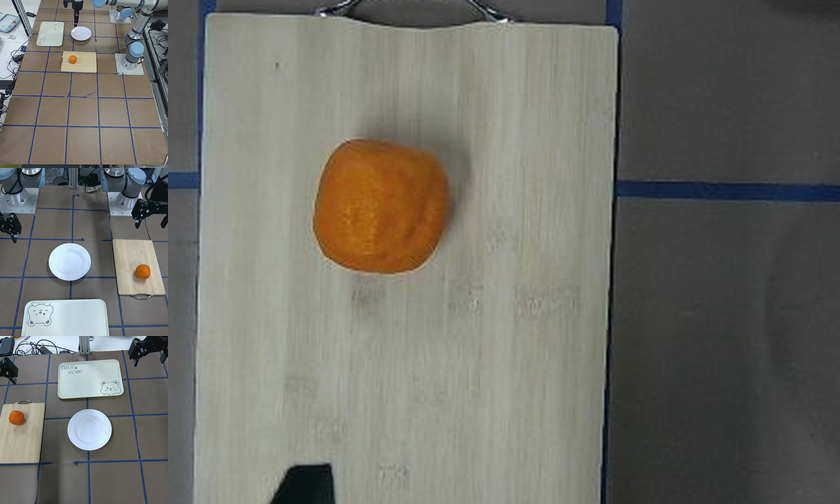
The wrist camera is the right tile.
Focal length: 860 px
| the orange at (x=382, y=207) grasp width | 72 millimetres. |
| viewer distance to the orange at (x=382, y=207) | 442 millimetres. |
